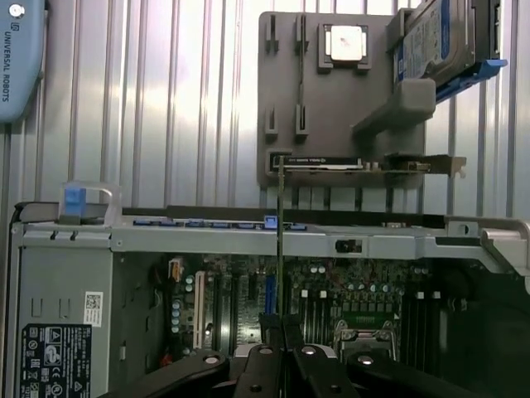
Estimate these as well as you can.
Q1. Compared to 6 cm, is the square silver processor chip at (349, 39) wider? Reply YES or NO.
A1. NO

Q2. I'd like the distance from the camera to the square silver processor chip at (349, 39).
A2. 0.39 m from the camera.

